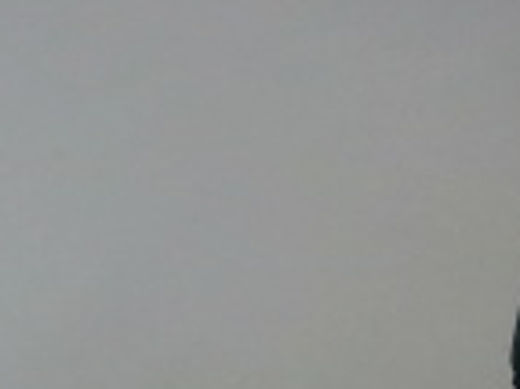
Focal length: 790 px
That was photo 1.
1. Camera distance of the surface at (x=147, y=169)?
31.0 centimeters.
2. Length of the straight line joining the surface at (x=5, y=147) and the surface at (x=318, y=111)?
13.2 centimeters.
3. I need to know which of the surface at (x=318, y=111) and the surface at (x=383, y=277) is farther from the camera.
The surface at (x=318, y=111).
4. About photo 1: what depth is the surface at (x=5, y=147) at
32.1 centimeters.
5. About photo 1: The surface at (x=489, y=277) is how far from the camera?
26.4 centimeters.
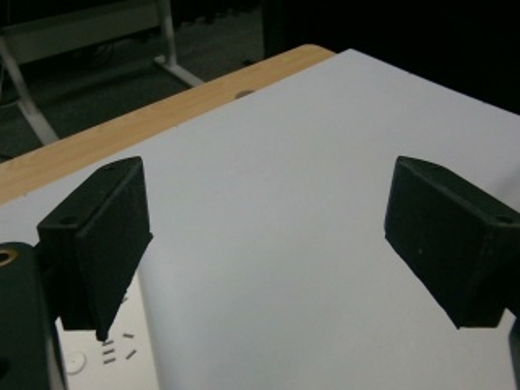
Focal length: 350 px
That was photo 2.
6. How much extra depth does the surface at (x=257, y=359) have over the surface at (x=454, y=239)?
18.8 centimeters.
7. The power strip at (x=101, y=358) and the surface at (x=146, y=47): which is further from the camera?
The surface at (x=146, y=47).
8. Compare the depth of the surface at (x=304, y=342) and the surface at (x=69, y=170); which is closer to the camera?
The surface at (x=304, y=342).
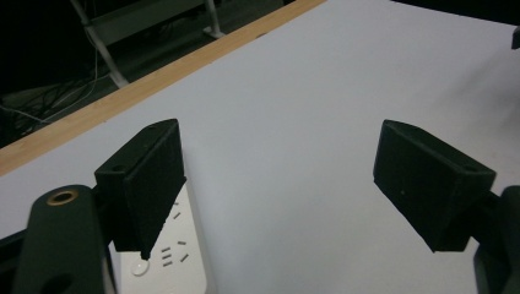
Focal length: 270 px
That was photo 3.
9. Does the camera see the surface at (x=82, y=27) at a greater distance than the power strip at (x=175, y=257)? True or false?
True.
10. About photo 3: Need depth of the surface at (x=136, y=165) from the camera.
7.4 centimeters.
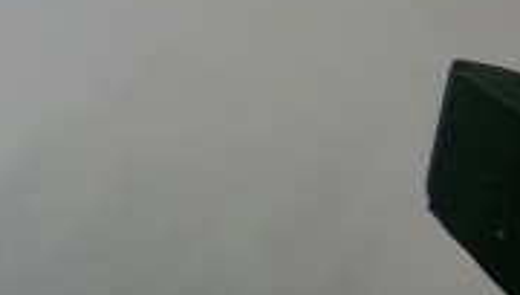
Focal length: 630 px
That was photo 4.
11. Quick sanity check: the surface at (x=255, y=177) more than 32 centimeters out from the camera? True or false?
False.
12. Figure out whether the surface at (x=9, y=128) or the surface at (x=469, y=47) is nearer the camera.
The surface at (x=9, y=128).
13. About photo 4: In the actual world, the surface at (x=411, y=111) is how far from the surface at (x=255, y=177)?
5.3 centimeters.
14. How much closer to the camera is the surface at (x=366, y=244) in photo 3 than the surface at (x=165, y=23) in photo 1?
16.8 centimeters.
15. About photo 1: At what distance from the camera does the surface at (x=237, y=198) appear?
29.6 centimeters.
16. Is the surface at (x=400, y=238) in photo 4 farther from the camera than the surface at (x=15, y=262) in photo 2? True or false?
True.
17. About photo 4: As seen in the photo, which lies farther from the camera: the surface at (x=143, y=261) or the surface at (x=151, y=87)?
The surface at (x=151, y=87).
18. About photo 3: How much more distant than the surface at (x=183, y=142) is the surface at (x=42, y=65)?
119.9 centimeters.
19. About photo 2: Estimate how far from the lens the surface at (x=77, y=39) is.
158.6 centimeters.
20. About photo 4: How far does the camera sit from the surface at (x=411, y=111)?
19.1 centimeters.
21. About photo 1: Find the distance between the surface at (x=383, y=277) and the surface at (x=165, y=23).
20.8 centimeters.
